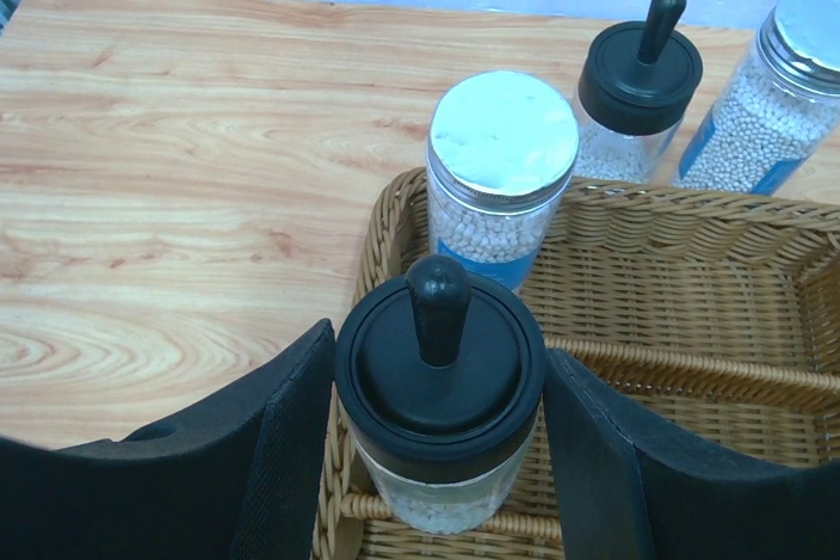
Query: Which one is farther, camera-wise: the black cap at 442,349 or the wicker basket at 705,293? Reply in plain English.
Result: For the black cap at 442,349 versus the wicker basket at 705,293, the deeper object is the wicker basket.
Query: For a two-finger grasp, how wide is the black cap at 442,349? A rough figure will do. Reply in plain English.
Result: A gripper closing on the black cap at 442,349 needs an opening of about 2 inches.
